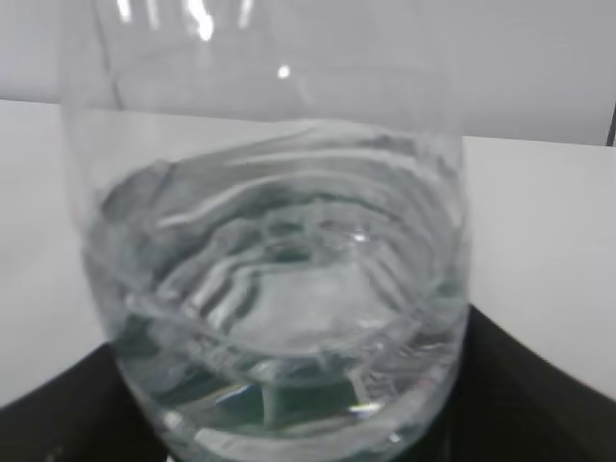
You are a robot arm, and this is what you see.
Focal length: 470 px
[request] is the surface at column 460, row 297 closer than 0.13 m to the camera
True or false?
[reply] false
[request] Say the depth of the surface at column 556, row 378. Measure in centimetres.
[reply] 7.7 cm from the camera.
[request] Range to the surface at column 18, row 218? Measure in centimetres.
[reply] Somewhere near 30.2 cm.
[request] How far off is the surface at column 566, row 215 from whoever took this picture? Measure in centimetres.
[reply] Approximately 23.9 cm.
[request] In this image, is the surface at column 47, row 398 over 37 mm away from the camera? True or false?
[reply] true
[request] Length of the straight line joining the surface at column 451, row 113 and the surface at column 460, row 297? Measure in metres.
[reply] It comes to 0.176 m.
